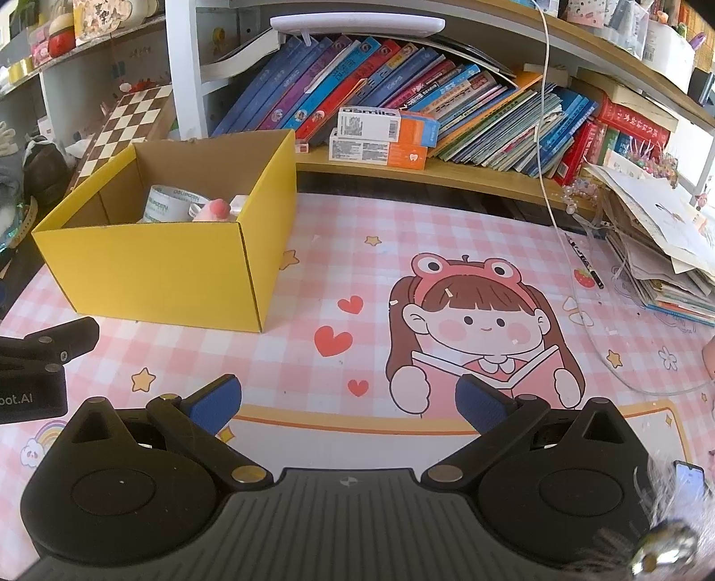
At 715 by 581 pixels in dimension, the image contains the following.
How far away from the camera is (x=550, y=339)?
309 mm

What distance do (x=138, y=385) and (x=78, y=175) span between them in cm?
40.7

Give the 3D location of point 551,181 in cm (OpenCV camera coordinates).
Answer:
(38.7, -22.0, 51.7)

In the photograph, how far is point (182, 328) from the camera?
0.980 ft

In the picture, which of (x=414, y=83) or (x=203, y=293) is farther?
(x=414, y=83)

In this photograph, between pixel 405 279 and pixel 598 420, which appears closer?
pixel 598 420

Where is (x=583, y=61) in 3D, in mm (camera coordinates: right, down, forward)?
(477, -478, 410)

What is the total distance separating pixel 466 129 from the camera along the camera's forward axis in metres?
0.46

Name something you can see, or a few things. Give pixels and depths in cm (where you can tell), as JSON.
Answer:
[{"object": "pen", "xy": [586, 264], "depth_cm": 40.8}, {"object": "white cable", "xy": [577, 286]}]

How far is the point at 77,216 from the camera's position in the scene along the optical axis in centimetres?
28.1

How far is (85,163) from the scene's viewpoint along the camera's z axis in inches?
15.60

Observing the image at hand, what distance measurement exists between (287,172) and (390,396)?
26.1cm

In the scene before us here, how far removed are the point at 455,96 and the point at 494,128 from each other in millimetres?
85

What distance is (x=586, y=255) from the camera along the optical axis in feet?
1.40

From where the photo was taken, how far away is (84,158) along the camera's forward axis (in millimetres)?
400

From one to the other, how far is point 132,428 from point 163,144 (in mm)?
429

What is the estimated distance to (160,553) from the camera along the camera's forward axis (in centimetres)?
3.1

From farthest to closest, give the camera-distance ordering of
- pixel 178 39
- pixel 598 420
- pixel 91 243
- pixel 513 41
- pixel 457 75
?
pixel 513 41 > pixel 457 75 > pixel 178 39 > pixel 91 243 > pixel 598 420
